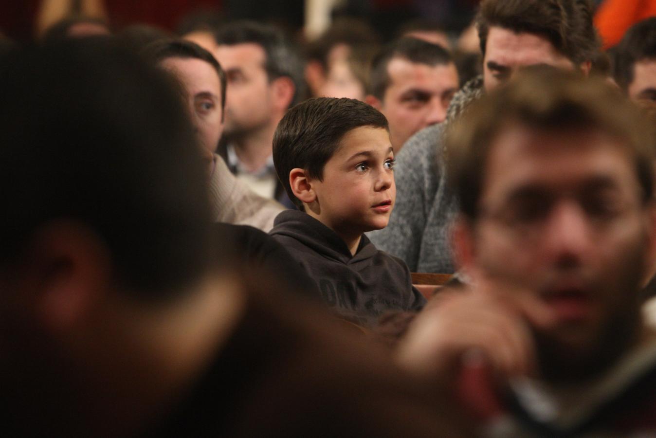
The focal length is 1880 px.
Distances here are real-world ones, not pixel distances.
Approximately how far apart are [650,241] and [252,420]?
0.73 m

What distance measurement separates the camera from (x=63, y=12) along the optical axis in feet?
48.1

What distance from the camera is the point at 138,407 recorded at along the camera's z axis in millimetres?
1437

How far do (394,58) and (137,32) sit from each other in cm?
131

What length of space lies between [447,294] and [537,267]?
145cm

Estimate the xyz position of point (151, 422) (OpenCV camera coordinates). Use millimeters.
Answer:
(-137, 157, 1453)

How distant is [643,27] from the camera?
660 cm

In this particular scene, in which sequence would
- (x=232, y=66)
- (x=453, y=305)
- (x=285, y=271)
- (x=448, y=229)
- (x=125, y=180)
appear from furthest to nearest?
(x=232, y=66) → (x=448, y=229) → (x=285, y=271) → (x=453, y=305) → (x=125, y=180)

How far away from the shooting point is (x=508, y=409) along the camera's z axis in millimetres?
1830

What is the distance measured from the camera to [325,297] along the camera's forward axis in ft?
14.7

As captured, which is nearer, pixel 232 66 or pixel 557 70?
pixel 557 70

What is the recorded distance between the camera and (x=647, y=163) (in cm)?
201

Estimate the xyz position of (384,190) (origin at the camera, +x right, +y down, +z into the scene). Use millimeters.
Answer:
(146, -74, 4898)

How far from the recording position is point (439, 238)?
571cm

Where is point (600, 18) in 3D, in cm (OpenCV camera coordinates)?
(142, -105, 984)

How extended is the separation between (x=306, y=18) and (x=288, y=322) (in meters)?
16.4

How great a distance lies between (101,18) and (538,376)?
979 centimetres

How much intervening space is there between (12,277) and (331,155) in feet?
11.6

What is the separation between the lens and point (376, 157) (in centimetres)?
493

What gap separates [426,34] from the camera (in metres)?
12.0

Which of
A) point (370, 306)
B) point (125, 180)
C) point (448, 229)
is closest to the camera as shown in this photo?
point (125, 180)

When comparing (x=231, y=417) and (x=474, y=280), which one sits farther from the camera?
(x=474, y=280)

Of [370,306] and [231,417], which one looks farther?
[370,306]
